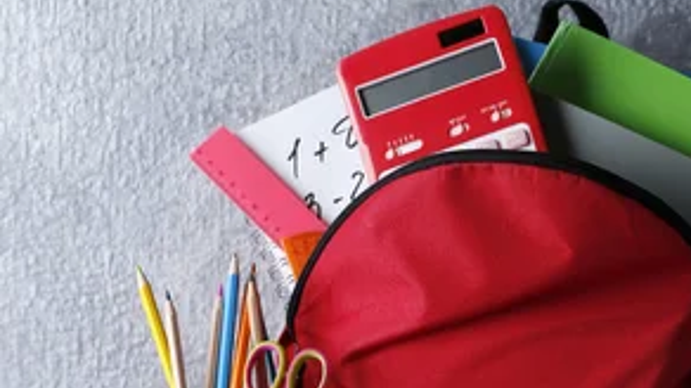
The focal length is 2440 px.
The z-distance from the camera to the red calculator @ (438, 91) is 153 centimetres.
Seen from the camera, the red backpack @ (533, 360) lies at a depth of 143 centimetres.
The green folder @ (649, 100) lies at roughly 154 centimetres from the camera.
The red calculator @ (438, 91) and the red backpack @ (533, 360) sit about 19 centimetres from each other.
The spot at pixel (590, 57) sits 155 centimetres from the camera.
